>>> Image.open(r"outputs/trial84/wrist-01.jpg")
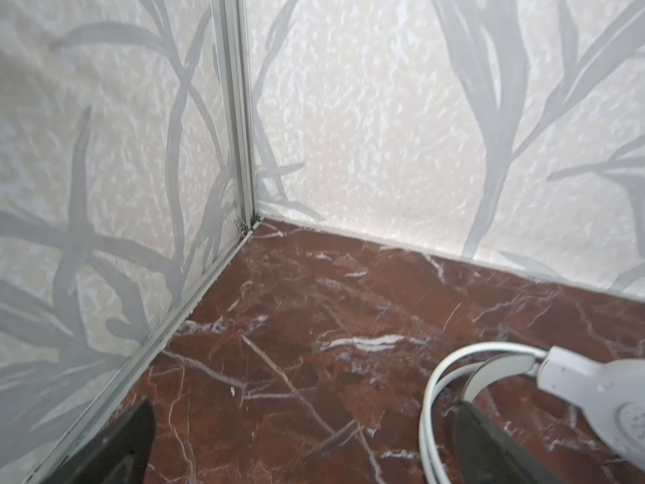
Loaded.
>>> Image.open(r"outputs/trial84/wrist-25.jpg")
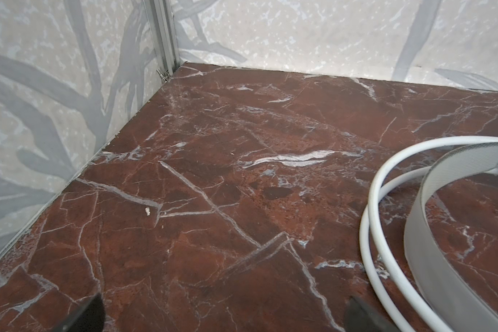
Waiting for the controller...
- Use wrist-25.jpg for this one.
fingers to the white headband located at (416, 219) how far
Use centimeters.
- 15.0 cm away.
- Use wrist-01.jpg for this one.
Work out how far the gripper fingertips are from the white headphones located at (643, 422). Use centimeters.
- That's about 32.2 cm.
